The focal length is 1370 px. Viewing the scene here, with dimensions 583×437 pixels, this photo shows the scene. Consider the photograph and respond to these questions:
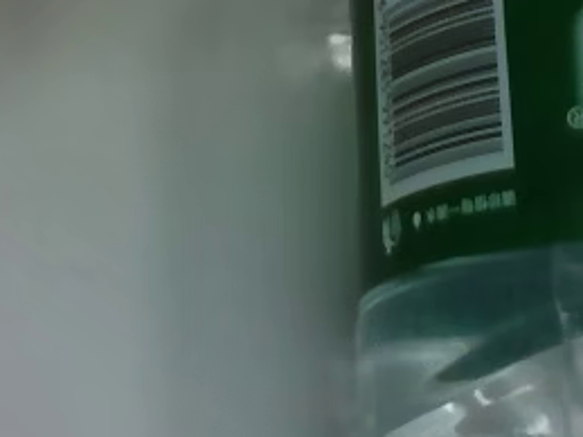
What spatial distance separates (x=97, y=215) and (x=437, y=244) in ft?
0.223

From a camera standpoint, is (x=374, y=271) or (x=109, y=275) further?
(x=109, y=275)

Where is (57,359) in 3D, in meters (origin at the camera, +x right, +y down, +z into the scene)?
(-0.035, 0.021, 0.206)

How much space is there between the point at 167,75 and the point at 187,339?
0.044m

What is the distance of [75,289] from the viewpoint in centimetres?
21.0

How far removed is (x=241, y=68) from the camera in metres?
0.227

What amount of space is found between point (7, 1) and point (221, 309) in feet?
0.203

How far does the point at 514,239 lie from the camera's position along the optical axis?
0.525 ft

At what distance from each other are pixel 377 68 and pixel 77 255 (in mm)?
60

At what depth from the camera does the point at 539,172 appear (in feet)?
0.527

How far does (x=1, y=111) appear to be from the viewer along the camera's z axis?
21.6 centimetres

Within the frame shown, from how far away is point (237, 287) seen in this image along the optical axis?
215mm

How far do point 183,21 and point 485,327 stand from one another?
0.091 m

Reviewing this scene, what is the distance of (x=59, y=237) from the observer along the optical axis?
0.212m

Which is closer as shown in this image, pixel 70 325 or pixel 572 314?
pixel 572 314

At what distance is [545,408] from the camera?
0.154m

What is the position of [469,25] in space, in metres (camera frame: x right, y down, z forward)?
(0.022, -0.024, 0.168)

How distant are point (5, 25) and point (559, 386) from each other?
11.3cm

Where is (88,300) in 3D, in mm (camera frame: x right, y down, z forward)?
(-31, 13, 210)

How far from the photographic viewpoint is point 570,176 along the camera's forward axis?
0.522ft
